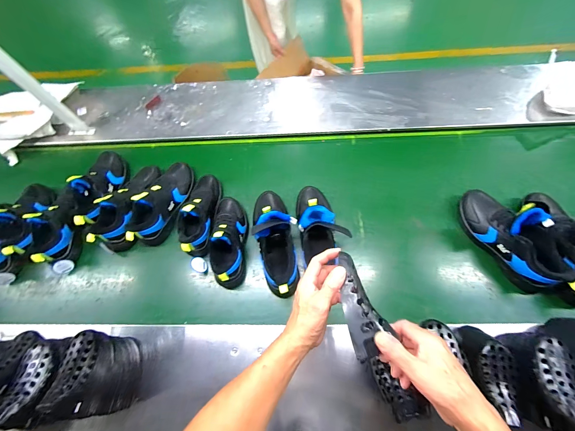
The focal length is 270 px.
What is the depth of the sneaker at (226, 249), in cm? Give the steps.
Edge pixels: (231, 197), (225, 288)
Physical span across the line of sight ~ 23.7 cm
Apparent span = sqrt((231 - 225)**2 + (288 - 197)**2) = 91 px
Distance from the camera = focal length * physical span / apparent span = 270 * 23.7 / 91 = 70.3 cm
